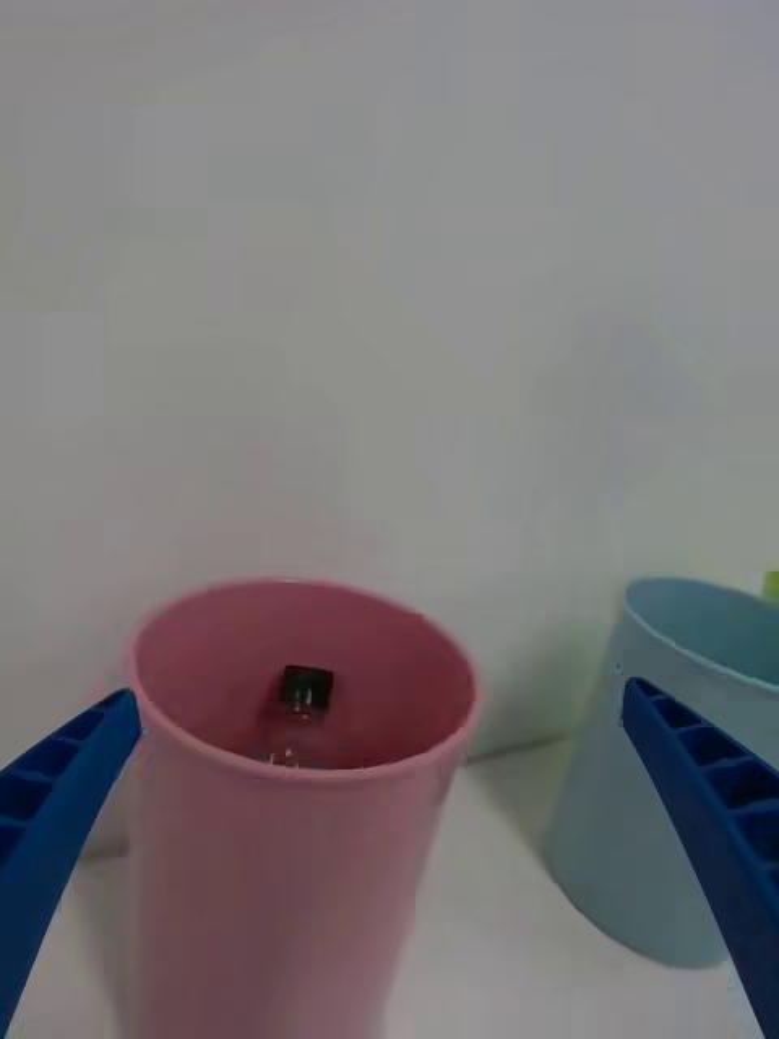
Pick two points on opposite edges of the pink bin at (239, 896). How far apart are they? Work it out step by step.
Real span ≈ 13.6 cm
Edge pixels: (132, 810), (438, 810)
Span in pixels = 438 - 132 = 306 px
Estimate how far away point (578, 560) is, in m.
0.549
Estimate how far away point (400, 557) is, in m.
0.468
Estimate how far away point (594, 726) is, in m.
0.453
